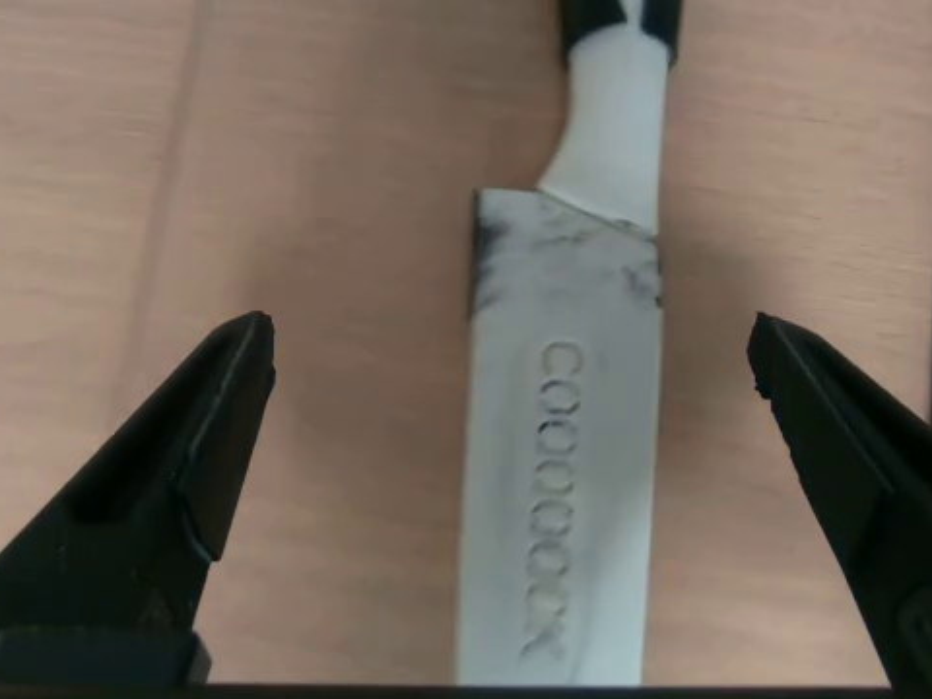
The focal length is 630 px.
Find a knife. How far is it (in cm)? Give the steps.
Position in the image: (569, 265)
Edge pixels: (472, 337), (658, 347)
Span in pixels = sqrt((658 - 472)^2 + (347 - 337)^2) = 186 px
Physical span: about 4.5 cm
Distance = focal length * physical span / span in pixels = 630 * 4.5 / 186 = 15.2 cm
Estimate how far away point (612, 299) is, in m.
0.149
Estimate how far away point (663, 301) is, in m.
0.162
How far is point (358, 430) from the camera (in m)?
0.159
